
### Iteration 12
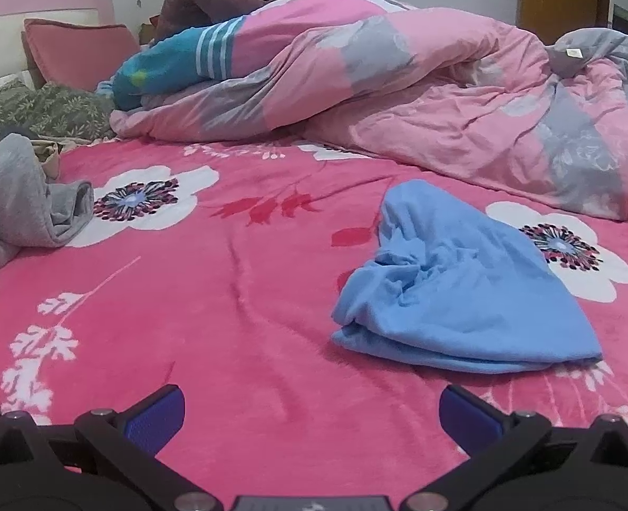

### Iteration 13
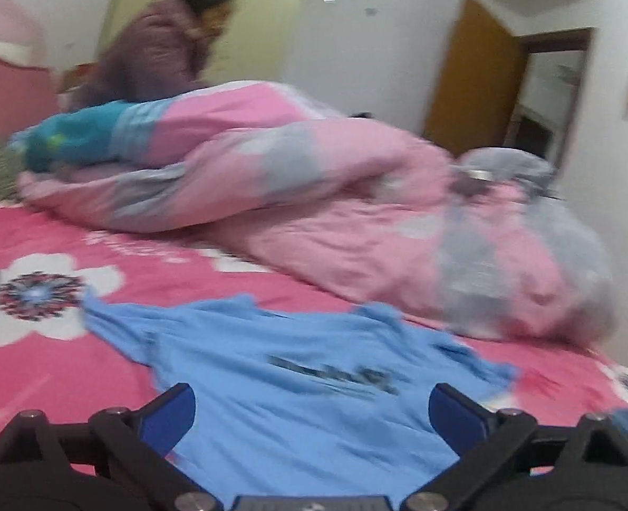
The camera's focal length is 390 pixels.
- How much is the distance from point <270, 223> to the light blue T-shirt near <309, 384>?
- They're about 0.409 m apart.
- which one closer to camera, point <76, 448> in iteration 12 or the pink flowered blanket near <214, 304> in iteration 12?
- Point <76, 448> in iteration 12, by the look of it.
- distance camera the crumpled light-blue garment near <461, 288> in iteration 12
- Roughly 0.286 m from the viewpoint.
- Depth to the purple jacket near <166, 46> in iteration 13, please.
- About 0.867 m.
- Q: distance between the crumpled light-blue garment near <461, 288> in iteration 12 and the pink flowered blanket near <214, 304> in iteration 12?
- My estimate is 0.201 m.
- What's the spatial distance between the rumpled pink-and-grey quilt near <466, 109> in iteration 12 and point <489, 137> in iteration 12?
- Looks like 0.093 m.
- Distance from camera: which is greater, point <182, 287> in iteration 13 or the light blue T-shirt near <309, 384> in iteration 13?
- Point <182, 287> in iteration 13 sits farther back.
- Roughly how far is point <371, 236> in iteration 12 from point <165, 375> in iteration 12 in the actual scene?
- Estimated: 0.282 m.
